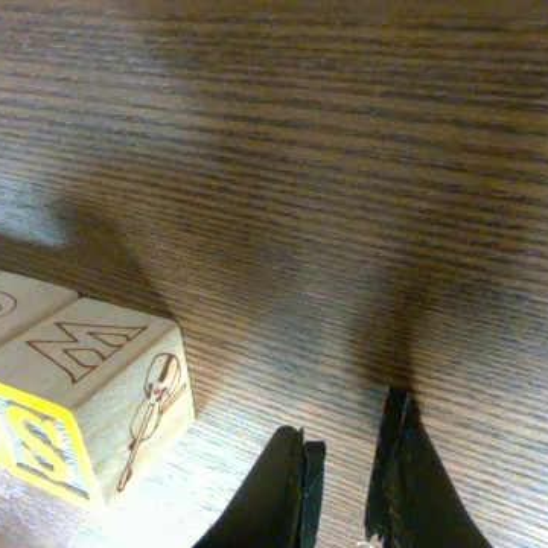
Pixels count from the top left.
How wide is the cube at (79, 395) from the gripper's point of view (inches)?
1.7 in.

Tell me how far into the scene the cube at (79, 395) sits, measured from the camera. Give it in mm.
89 mm.

